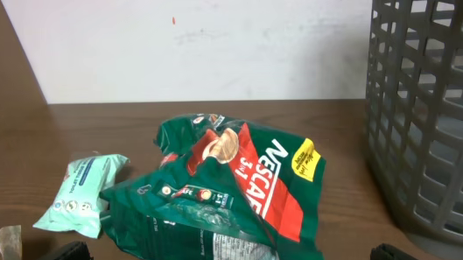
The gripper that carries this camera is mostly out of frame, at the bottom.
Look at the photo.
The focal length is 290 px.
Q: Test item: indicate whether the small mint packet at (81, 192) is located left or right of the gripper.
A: The answer is left.
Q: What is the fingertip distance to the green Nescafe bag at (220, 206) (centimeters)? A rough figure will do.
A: It measures 14 cm.
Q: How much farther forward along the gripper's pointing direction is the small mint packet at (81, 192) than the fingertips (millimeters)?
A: 212 mm along the approach axis.
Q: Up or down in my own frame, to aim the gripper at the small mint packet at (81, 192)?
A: To aim directly at the small mint packet at (81, 192), the end effector must shift, in its own frame, down.
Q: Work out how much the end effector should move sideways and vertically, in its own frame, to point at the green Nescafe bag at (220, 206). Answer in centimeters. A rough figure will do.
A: You'd move 1 cm to the left and 7 cm down.
